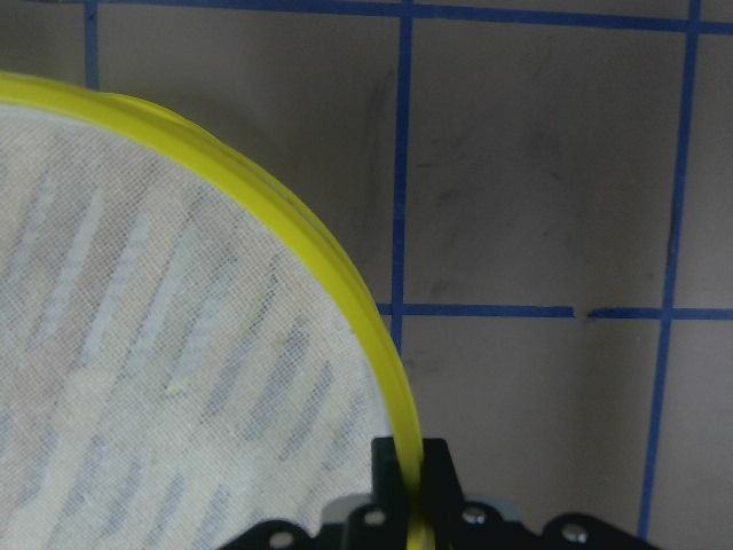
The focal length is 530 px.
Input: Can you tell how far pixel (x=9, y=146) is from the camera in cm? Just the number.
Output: 14.4
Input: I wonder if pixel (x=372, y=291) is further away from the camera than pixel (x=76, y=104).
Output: Yes
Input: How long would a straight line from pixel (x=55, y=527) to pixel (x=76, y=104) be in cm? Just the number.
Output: 14.6
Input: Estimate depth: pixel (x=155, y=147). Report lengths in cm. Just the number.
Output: 13.5
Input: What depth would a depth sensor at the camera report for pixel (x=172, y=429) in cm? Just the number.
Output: 17.4
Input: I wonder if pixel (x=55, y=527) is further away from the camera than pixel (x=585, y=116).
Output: No
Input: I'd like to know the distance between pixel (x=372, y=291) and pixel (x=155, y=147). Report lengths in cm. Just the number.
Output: 31.6
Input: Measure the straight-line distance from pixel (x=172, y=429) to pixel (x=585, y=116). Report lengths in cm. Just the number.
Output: 39.4
